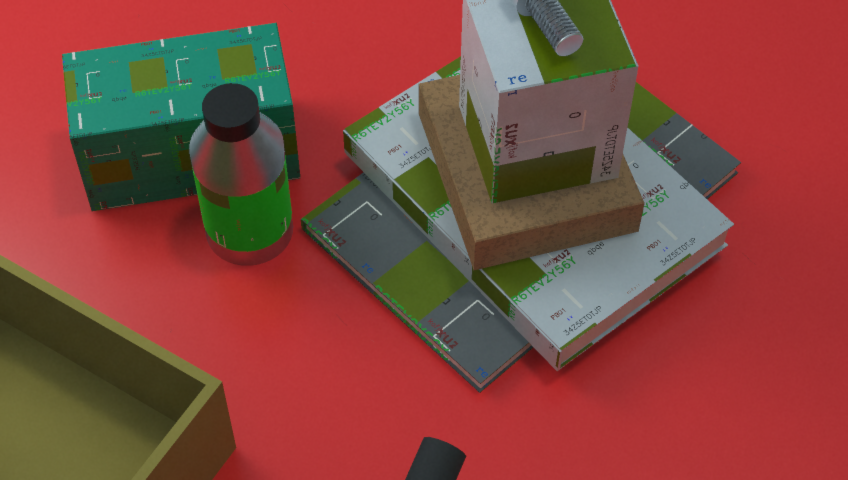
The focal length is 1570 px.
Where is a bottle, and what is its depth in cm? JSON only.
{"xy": [241, 178], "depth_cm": 85.2}
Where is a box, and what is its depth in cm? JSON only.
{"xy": [544, 98], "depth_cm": 80.0}
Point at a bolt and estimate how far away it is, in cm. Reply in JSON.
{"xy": [552, 24], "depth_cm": 78.9}
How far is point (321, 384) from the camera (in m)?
0.88
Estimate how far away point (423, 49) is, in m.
1.01
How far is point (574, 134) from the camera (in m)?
0.83
